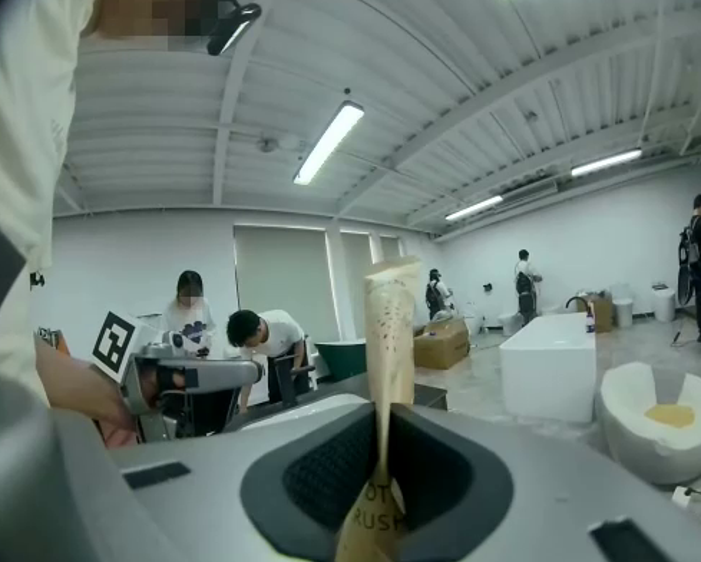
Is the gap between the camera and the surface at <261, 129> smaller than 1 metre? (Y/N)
N

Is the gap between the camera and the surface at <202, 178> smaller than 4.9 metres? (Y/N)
Y

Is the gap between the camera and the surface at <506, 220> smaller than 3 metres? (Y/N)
N

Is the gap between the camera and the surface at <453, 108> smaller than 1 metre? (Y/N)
N

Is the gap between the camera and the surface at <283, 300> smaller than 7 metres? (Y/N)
Y

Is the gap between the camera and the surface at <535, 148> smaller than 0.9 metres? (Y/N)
N

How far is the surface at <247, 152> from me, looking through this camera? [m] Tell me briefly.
2.28 metres or so.

